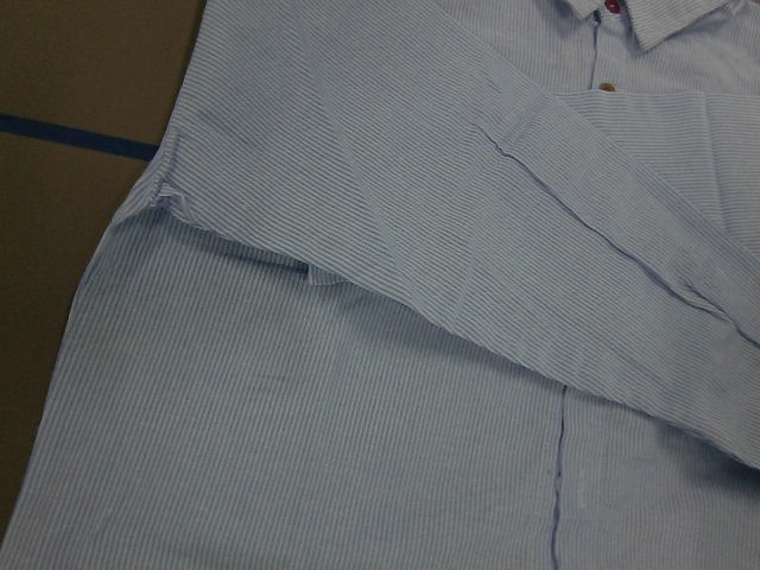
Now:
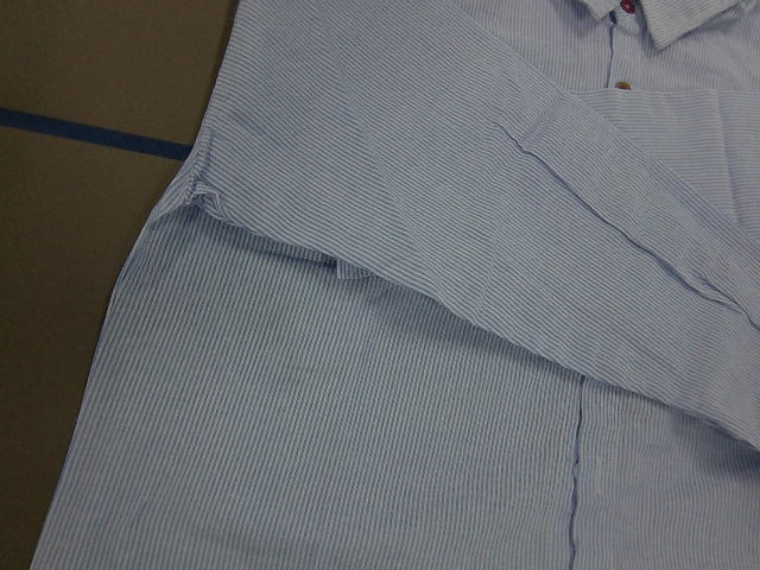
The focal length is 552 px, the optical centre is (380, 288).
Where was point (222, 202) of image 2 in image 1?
[189, 205]
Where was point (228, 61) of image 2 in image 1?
[200, 61]
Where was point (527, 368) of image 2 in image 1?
[507, 377]
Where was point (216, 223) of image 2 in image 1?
[183, 227]
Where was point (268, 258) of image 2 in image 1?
[239, 263]
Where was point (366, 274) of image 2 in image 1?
[339, 281]
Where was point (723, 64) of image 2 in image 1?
[710, 66]
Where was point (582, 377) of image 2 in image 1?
[564, 387]
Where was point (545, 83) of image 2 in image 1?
[528, 85]
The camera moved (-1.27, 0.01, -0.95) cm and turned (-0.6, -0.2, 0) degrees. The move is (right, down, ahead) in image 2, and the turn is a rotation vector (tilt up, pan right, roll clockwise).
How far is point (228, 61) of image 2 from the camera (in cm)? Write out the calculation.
Same point in image 1: (200, 61)
Lens distortion: small
Without the rotation = (200, 61) rotated by (0.6, 0.2, 0) degrees = (201, 54)
Shift in x = 201 - 228 = -27 px
Pixels from centre = 201 - 380 = -179 px
Depth = (focal length * move right - pixels from centre * move ahead) / shift = (552 * (-1.27) - (-179) * (-0.95)) / (-27) = (-701.04 - 170.05) / (-27) = -871.09 / (-27) = 32.3 cm
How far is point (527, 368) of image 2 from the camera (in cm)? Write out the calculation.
Same point in image 1: (507, 377)
Lens distortion: small
Without the rotation = (507, 377) rotated by (0.6, 0.2, 0) degrees = (509, 371)
Shift in x = 509 - 527 = -18 px
Pixels from centre = 509 - 380 = 129 px
Depth = (focal length * move right - pixels from centre * move ahead) / shift = (552 * (-1.27) - 129 * (-0.95)) / (-18) = (-701.04 - (-122.55)) / (-18) = -578.49 / (-18) = 32.1 cm
